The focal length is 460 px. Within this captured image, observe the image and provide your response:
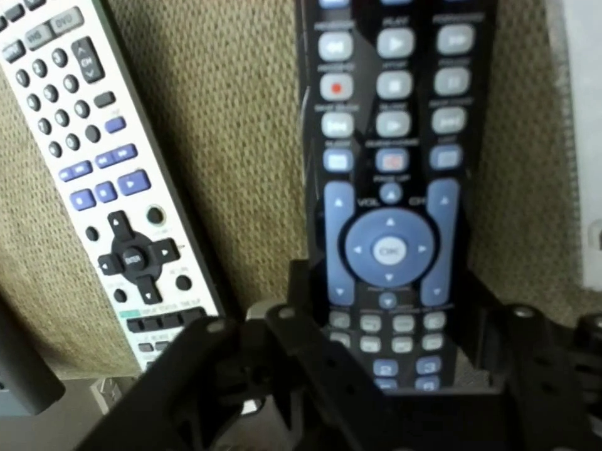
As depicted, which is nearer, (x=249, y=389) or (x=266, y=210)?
(x=249, y=389)

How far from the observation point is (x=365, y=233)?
132 millimetres

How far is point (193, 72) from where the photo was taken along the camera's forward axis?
170 millimetres

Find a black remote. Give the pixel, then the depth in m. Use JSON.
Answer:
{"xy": [392, 194], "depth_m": 0.127}

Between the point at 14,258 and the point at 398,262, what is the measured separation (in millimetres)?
192

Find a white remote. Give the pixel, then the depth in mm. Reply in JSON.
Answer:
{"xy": [104, 181], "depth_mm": 167}

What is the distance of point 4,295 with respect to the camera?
23.8 centimetres

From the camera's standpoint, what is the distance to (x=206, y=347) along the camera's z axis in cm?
10.8

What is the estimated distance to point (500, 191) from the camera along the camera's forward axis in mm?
151

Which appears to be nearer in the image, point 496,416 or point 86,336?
point 496,416

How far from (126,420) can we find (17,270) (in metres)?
0.18

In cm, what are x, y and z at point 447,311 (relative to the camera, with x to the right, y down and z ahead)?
(4.5, 2.6, 14.2)

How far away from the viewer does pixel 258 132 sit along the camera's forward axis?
0.551 ft

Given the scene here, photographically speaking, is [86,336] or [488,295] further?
[86,336]

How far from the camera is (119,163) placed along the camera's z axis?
16.4 cm

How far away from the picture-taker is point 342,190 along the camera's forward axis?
0.421 ft

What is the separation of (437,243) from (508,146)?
41 millimetres

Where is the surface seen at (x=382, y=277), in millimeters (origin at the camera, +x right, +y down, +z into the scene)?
(24, 15, 138)

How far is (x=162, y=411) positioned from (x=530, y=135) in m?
0.13
